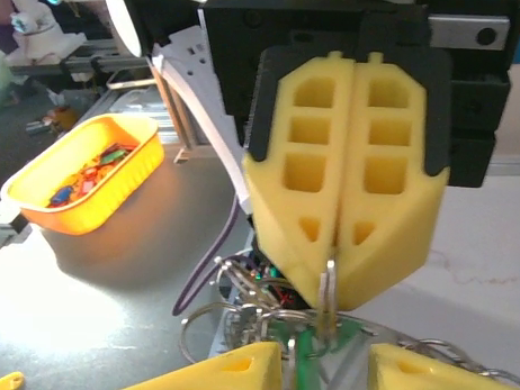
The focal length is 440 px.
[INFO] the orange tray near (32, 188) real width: 24.4 cm.
